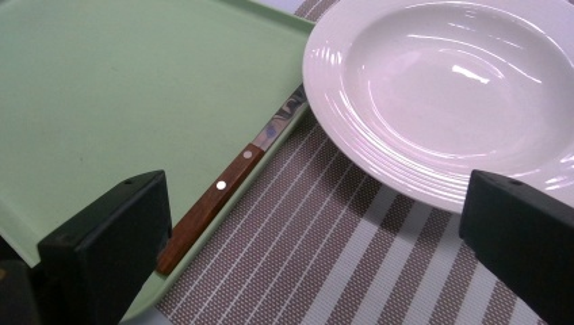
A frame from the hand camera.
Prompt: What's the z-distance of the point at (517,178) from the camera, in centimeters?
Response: Maybe 16.8 cm.

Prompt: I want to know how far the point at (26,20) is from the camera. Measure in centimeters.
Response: Roughly 31.2 cm.

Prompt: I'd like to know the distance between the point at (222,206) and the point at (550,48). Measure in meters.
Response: Best guess: 0.255 m.

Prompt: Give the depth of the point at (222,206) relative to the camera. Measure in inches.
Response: It's roughly 7.4 in from the lens.

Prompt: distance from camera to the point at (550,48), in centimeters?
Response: Somewhere near 21.0 cm.

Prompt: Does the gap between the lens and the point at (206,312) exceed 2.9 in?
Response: Yes.

